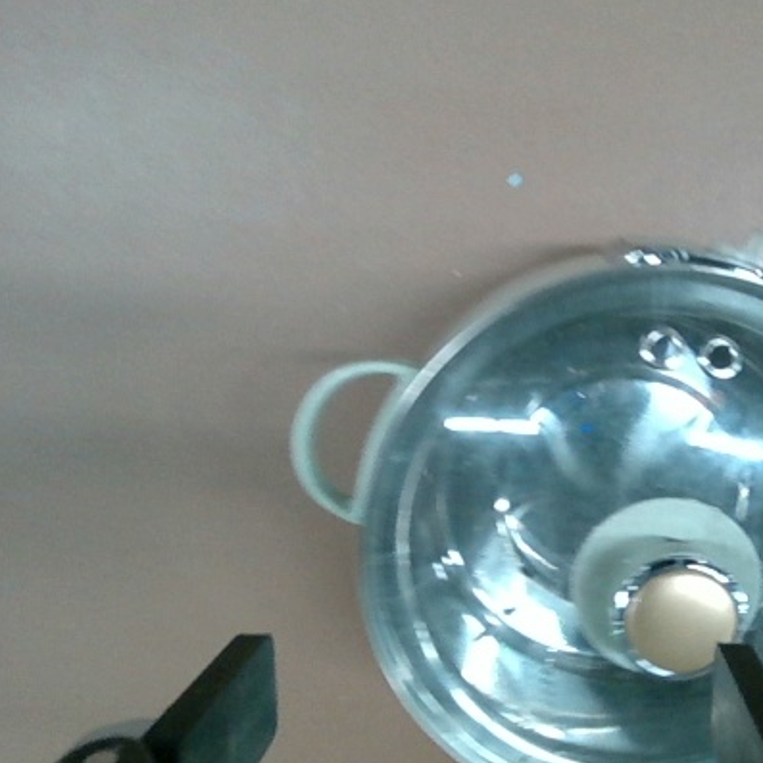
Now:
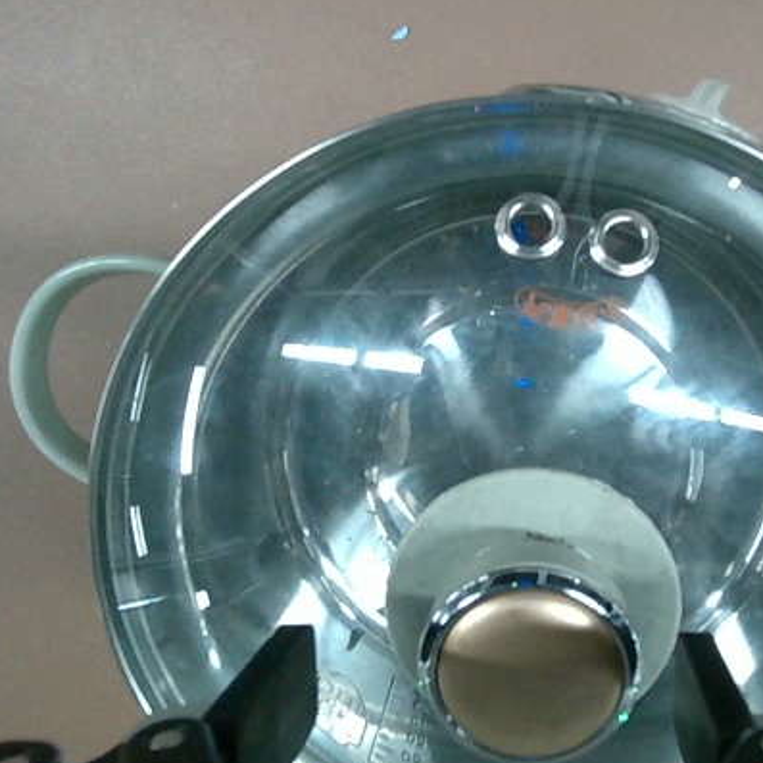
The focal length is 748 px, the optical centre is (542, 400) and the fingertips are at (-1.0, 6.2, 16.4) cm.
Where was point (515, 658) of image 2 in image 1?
[676, 612]
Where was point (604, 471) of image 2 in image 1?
[698, 500]
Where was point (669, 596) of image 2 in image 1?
[753, 576]
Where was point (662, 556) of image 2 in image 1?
[749, 550]
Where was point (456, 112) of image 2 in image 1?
[609, 274]
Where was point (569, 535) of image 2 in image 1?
[692, 539]
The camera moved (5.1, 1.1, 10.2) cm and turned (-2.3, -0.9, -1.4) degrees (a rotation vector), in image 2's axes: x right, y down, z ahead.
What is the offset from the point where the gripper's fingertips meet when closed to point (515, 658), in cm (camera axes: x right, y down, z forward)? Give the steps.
Match in image 1: (676, 612)
Lens distortion: small
Corrected for the turn = (676, 612) rotated by (2.3, 0.9, 1.4) degrees = (682, 584)
Disparity in x = 682 - 515 = 167 px
Pixels from centre = 682 - 542 = 140 px
Depth = (focal length * move right - pixels from centre * move ahead) / disparity = (748 * 5.1 - 140 * 10.2) / 167 = (3814.8 - 1428) / 167 = 2386.8 / 167 = 14.3 cm
Right of the camera = (x - centre x) * depth / focal length = (515 - 542) * 14.3 / 748 = -0.5 cm
Down from the camera = (y - centre y) * depth / focal length = (658 - 400) * 14.3 / 748 = 4.9 cm
Offset = (right, down, depth) - fingertips = (-0.5, 4.9, 14.3) - (-1.0, 6.2, 16.4) = (0.5, -1.3, -2.1) cm
Between the fingers? maybe
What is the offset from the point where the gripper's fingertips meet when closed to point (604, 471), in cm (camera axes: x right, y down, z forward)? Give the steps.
Match in image 1: (698, 500)
Lens distortion: small
Corrected for the turn = (698, 500) rotated by (2.3, 0.9, 1.4) degrees = (707, 474)
Disparity in x = 707 - 604 = 103 px
Pixels from centre = 707 - 542 = 165 px
Depth = (focal length * move right - pixels from centre * move ahead) / disparity = (748 * 5.1 - 165 * 10.2) / 103 = (3814.8 - 1683) / 103 = 2131.8 / 103 = 20.7 cm
Right of the camera = (x - centre x) * depth / focal length = (604 - 542) * 20.7 / 748 = 1.7 cm
Down from the camera = (y - centre y) * depth / focal length = (471 - 400) * 20.7 / 748 = 2.0 cm
Offset = (right, down, depth) - fingertips = (1.7, 2.0, 20.7) - (-1.0, 6.2, 16.4) = (2.7, -4.2, 4.3) cm
Between the fingers? no
